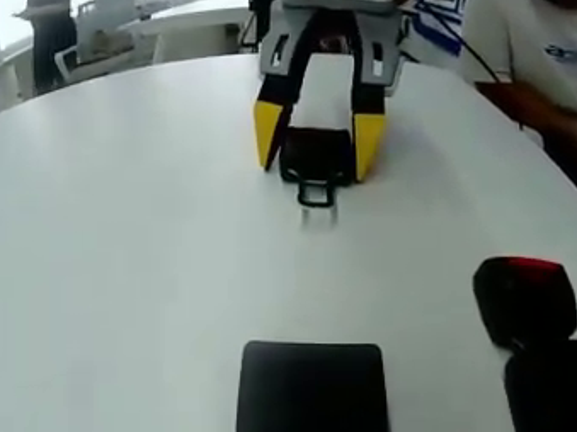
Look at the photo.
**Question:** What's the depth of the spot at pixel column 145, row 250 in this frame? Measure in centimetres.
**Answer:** Around 20.1cm.

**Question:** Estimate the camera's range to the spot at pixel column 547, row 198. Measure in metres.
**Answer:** It's 0.260m away.

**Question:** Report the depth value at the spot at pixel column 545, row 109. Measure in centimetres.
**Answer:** The camera is 65.4cm from the spot at pixel column 545, row 109.

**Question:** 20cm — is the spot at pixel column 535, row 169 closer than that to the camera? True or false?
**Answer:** False

